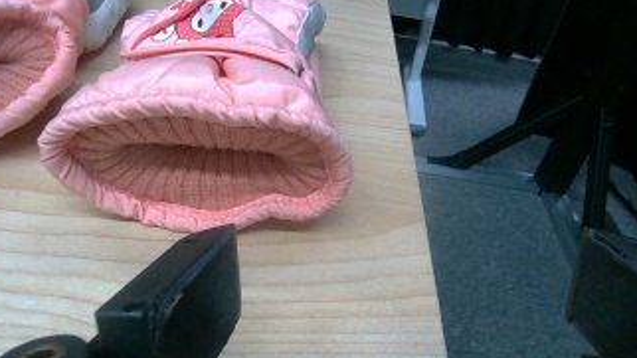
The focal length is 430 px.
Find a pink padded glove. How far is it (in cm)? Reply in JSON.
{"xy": [194, 143], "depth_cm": 14.1}
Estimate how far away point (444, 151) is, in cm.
137.3
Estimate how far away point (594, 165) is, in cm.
112.1
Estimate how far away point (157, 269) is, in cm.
7.5
